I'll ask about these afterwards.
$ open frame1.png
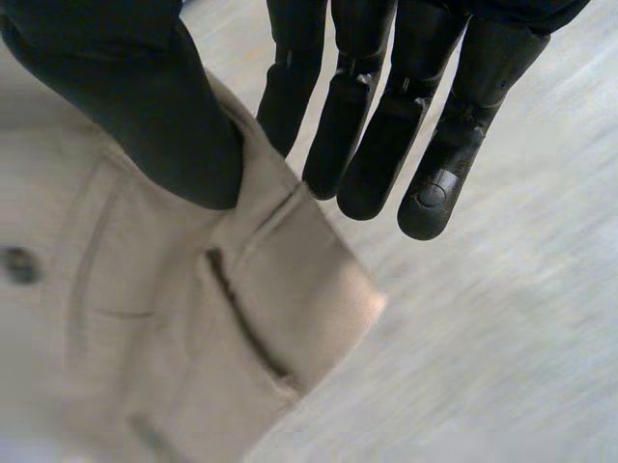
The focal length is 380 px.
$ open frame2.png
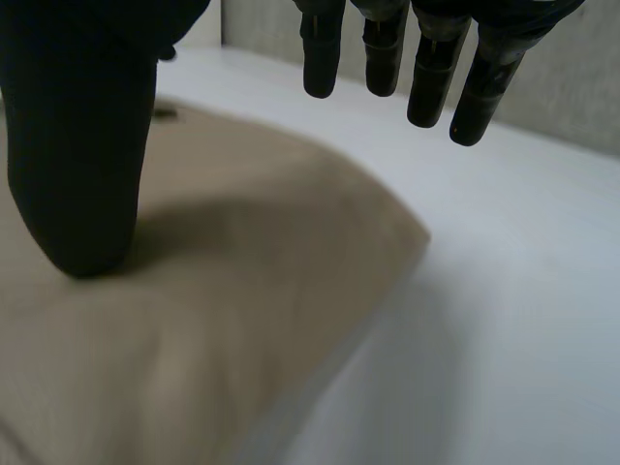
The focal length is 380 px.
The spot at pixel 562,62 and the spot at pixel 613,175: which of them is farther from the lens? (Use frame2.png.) The spot at pixel 562,62
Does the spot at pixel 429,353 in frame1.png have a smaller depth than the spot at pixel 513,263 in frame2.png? No
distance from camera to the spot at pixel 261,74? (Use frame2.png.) Approximately 0.645 m
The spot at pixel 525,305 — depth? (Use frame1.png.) Approximately 0.543 m
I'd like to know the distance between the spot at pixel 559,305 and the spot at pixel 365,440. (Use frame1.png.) Approximately 0.333 m
